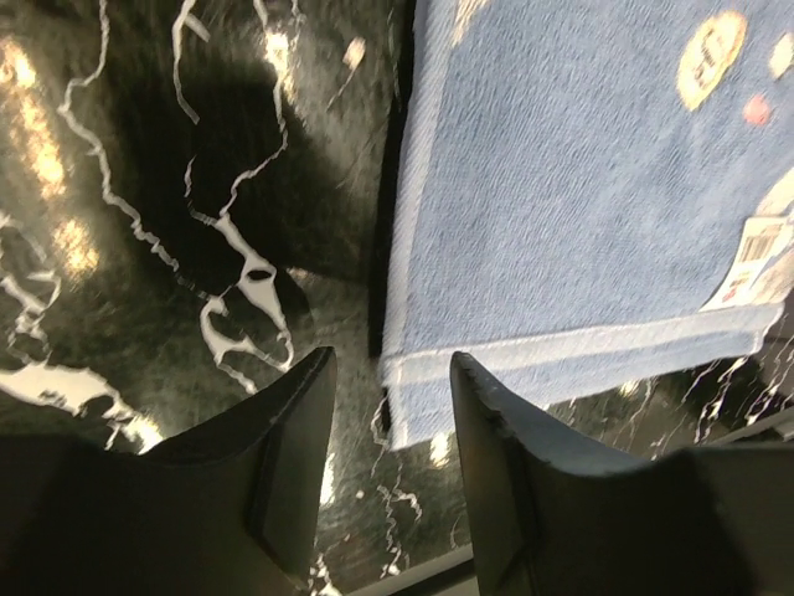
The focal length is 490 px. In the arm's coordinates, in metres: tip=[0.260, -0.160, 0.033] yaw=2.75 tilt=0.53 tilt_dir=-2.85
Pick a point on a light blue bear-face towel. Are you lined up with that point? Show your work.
Light blue bear-face towel: pixel (586, 168)
Where the gripper would land: (364, 325)
Offset right in the image ~ 0.078 m
Offset up in the image ~ 0.049 m
Image right, in the arm's axes = (cos(yaw), sin(yaw)) = (cos(2.75), sin(2.75)) = (-0.924, 0.382)
Image up, in the arm's axes = (-sin(yaw), cos(yaw)) = (-0.382, -0.924)
Move = offset right * image right + offset up * image up = 0.078 * (-0.924, 0.382) + 0.049 * (-0.382, -0.924) = (-0.091, -0.015) m
Goal = tip + move = (0.260, -0.160) + (-0.091, -0.015) = (0.169, -0.175) m
Length of the move = sqrt((-0.091)**2 + (-0.015)**2) = 0.092 m
Lined up (within 0.02 m)? 0.092 >= 0.02, so no
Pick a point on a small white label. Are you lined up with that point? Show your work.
Small white label: pixel (767, 236)
Where the gripper would land: (364, 325)
Offset right in the image ~ 0.203 m
Offset up in the image ~ 0.004 m
Image right, in the arm's axes = (cos(yaw), sin(yaw)) = (cos(2.75), sin(2.75)) = (-0.924, 0.382)
Image up, in the arm's axes = (-sin(yaw), cos(yaw)) = (-0.382, -0.924)
Move = offset right * image right + offset up * image up = 0.203 * (-0.924, 0.382) + 0.004 * (-0.382, -0.924) = (-0.189, 0.074) m
Goal = tip + move = (0.260, -0.160) + (-0.189, 0.074) = (0.071, -0.086) m
Length of the move = sqrt((-0.189)**2 + 0.074**2) = 0.203 m
Lined up (within 0.02 m)? 0.203 >= 0.02, so no
